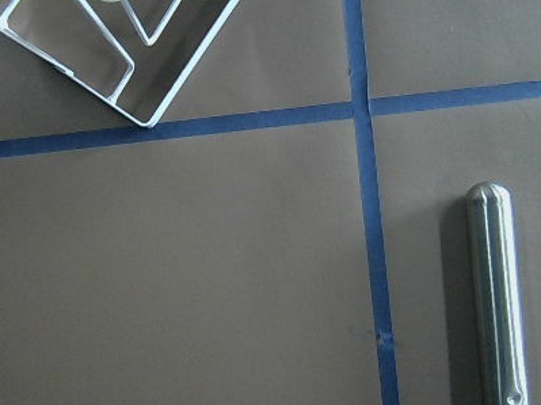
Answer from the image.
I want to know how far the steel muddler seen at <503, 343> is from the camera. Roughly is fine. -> About 36 cm.
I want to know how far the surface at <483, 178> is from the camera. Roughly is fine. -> About 37 cm.
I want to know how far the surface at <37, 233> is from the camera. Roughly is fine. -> About 36 cm.
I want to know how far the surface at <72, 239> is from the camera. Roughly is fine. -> About 36 cm.
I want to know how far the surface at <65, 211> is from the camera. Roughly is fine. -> About 36 cm.
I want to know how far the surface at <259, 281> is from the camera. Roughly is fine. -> About 37 cm.
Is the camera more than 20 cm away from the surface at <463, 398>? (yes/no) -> Yes
